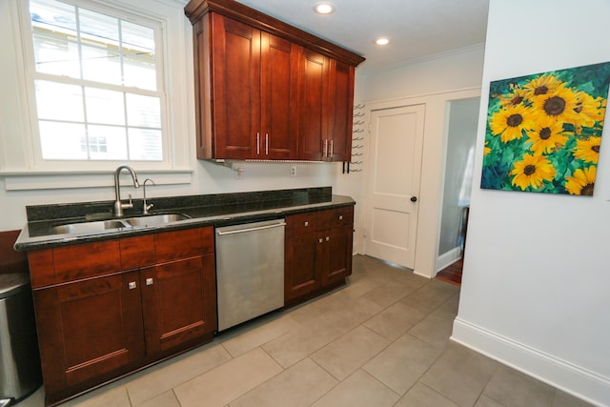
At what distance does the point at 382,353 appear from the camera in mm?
2080

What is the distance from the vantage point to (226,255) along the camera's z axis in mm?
2107

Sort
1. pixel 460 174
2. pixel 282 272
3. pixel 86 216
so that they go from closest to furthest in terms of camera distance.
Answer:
pixel 86 216, pixel 282 272, pixel 460 174

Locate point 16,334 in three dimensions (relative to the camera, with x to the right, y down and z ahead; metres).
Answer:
(-1.60, 0.72, 1.59)

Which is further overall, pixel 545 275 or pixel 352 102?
pixel 352 102

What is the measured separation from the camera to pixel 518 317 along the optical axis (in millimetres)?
1983

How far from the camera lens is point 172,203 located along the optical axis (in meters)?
2.36

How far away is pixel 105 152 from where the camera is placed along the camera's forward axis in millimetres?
2125

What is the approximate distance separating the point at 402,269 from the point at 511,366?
67.6 inches

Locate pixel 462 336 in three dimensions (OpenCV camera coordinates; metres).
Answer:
(1.23, 1.04, 2.23)

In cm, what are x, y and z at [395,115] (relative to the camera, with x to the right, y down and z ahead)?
(114, -111, 361)

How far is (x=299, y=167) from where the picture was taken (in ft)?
10.7

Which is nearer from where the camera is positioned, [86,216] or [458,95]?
[86,216]

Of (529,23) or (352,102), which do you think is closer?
(529,23)

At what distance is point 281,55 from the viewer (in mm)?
2492

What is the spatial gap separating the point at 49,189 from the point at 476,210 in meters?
2.98

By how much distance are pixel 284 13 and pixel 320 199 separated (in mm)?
1723

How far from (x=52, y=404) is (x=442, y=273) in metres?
3.75

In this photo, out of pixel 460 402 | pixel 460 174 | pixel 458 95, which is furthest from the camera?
pixel 460 174

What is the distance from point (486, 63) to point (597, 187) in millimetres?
1033

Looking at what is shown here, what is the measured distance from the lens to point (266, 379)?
71.1 inches

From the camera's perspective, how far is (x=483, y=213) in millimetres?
2074

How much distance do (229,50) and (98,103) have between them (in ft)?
3.35
